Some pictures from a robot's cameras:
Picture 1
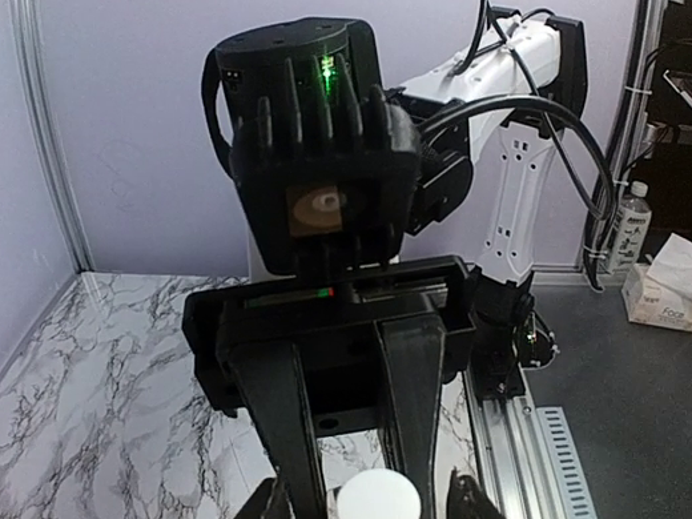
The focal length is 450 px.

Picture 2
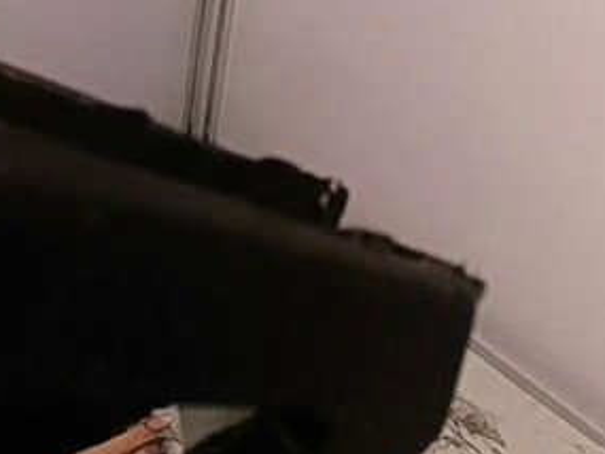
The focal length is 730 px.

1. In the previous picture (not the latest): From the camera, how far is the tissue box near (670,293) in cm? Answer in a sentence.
The tissue box near (670,293) sits 60.6 cm from the camera.
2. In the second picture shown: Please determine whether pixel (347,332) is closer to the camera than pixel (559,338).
yep
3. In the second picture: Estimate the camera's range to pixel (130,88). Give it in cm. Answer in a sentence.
The image puts pixel (130,88) at a depth of 75.7 cm.
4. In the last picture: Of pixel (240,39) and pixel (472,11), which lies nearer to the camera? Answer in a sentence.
From the camera's viewpoint, the closer of pixel (240,39) and pixel (472,11) is pixel (472,11).
